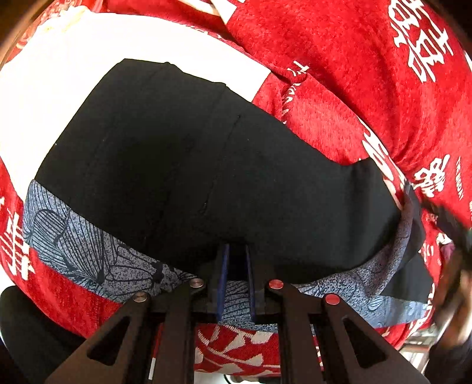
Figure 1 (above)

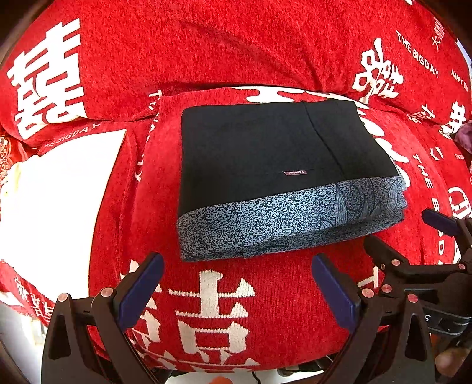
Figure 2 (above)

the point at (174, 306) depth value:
179 mm
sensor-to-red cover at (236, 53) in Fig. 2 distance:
267 mm
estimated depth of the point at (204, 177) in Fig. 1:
116 mm
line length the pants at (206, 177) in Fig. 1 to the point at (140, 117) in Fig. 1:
64 mm
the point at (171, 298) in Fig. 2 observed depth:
181 mm
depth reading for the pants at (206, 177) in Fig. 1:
117 mm
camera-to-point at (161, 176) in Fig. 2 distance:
258 mm
